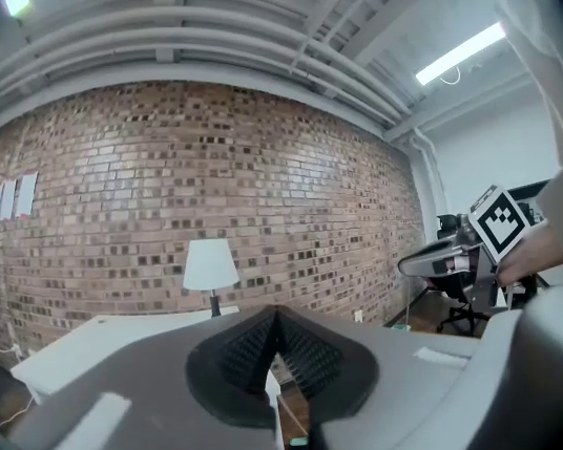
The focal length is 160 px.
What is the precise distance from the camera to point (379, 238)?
1.497 m

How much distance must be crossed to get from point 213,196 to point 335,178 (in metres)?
1.013

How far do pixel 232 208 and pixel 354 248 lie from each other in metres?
1.043

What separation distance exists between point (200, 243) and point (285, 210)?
640 millimetres

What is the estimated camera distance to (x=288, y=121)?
4.004 feet

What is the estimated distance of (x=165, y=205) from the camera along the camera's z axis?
74.7 centimetres

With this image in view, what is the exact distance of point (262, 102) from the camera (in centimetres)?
114.0

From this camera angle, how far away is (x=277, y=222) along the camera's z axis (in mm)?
1021

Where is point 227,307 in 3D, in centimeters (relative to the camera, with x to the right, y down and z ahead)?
(-29.5, 45.8, 78.3)

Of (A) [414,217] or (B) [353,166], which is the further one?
(A) [414,217]

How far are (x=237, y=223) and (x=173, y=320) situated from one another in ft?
2.023

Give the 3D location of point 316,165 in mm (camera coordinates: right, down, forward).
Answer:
(293, -497, 1262)

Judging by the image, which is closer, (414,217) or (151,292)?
(151,292)

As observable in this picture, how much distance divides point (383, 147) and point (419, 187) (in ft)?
3.615

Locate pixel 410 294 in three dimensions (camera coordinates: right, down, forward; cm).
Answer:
(173.4, 91.8, 170.3)

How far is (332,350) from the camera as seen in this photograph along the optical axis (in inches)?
2.20

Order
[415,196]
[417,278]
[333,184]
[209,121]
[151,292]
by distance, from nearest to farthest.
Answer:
1. [151,292]
2. [209,121]
3. [333,184]
4. [417,278]
5. [415,196]

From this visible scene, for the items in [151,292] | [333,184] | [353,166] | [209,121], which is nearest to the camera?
[151,292]

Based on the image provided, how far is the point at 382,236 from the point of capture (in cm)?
152.9

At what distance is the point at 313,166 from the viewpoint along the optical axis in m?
1.244

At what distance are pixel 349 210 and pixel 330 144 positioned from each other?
65.4cm

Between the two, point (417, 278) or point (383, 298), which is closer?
point (383, 298)

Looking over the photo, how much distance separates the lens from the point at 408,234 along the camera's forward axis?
183.8 centimetres
